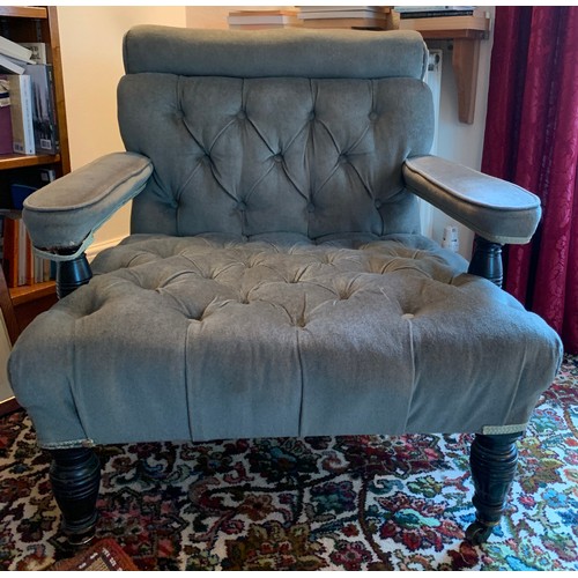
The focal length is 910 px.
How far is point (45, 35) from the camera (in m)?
2.052
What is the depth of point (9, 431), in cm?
186.8
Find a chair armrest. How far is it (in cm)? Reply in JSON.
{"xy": [475, 199], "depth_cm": 152.1}
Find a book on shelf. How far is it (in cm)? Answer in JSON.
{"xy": [44, 109], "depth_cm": 208.0}
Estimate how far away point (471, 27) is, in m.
2.119
